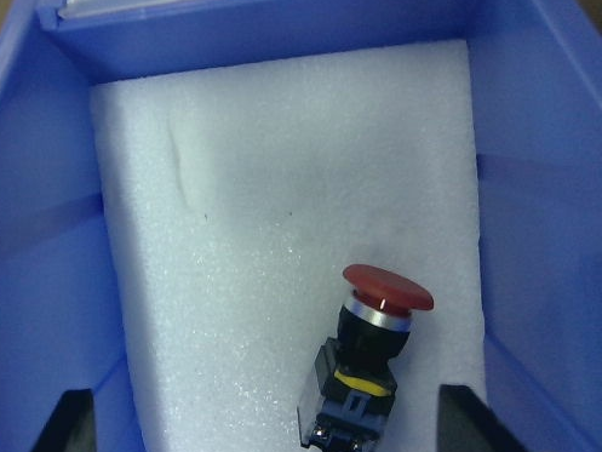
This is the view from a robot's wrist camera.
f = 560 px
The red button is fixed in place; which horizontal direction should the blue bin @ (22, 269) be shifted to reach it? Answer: Right.
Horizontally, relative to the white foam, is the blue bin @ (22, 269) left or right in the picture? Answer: Left.
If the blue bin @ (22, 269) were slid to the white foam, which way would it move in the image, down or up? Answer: Up.
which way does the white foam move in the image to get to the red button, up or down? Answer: Down.
